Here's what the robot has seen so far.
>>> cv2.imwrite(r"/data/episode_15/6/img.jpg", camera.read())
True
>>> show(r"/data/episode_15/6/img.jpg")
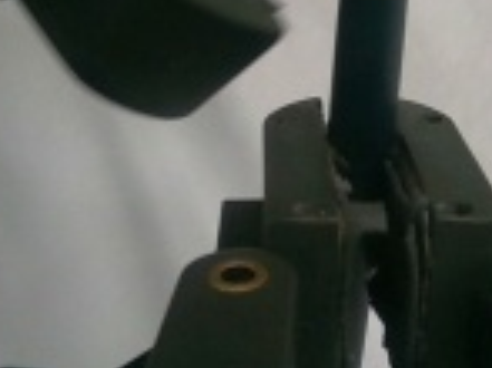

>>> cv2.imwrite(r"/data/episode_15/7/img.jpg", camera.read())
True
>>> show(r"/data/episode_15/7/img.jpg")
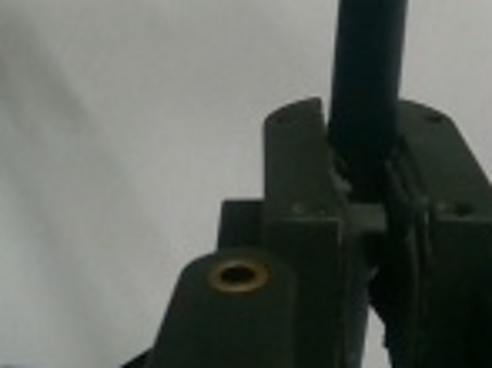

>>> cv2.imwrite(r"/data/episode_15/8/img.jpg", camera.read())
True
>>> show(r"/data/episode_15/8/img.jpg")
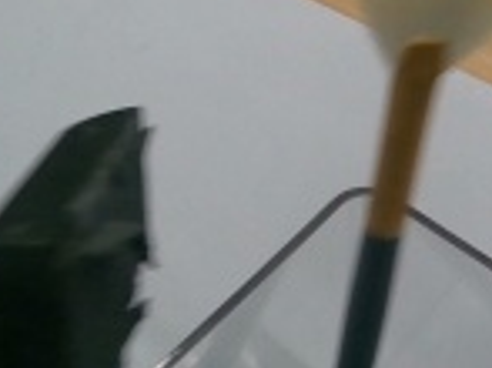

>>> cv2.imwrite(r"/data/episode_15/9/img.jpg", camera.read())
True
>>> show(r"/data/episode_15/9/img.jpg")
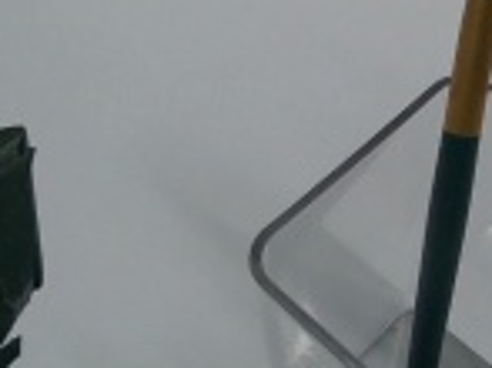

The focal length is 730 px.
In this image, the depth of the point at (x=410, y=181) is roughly 152 mm.
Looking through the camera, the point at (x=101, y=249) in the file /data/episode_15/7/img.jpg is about 254 mm away.
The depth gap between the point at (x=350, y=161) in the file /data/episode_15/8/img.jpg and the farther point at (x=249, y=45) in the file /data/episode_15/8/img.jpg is 44 mm.
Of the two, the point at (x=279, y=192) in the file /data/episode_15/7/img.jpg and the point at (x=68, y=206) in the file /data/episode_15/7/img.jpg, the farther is the point at (x=68, y=206) in the file /data/episode_15/7/img.jpg.
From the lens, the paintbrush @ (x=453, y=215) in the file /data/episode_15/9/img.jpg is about 143 mm away.
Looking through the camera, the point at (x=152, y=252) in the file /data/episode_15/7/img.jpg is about 251 mm away.
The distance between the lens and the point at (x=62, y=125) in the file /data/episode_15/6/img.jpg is 233 mm.
